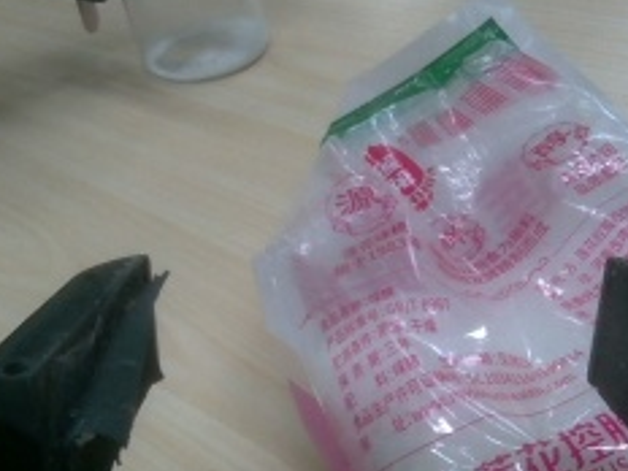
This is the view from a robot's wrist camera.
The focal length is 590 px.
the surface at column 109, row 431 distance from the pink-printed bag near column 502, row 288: 4.5 inches
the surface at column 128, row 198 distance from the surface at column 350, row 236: 5.7 inches
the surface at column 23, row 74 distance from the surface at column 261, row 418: 12.3 inches
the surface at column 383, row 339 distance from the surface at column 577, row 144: 3.6 inches
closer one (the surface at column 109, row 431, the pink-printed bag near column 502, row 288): the surface at column 109, row 431
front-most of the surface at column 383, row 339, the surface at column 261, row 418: the surface at column 383, row 339
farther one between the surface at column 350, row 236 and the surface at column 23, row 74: the surface at column 23, row 74
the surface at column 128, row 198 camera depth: 10.5 inches
